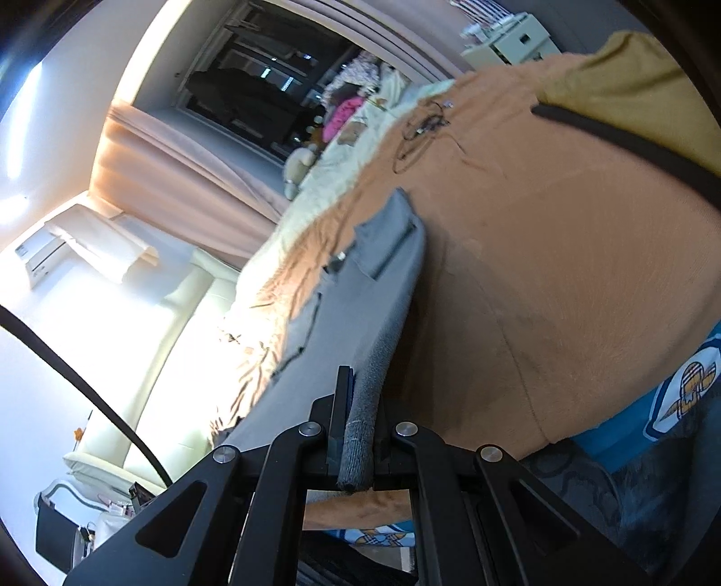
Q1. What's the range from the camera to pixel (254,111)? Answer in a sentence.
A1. Its depth is about 5.3 feet.

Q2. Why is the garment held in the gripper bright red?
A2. It isn't red; it's grey.

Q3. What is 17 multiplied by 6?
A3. 17 multiplied by 6 is 102.

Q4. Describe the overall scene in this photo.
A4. A black gripper holds part of a grey garment that is spread over a bed with an orange-brown cover. The tilted view also shows a padded cream headboard, pinkish curtains beside a dark window, and a pile of clothes or fabrics on the far side of the bed.

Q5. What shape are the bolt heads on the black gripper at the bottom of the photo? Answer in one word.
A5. Round

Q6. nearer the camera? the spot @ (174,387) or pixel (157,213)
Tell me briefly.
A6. Closer: the spot @ (174,387)

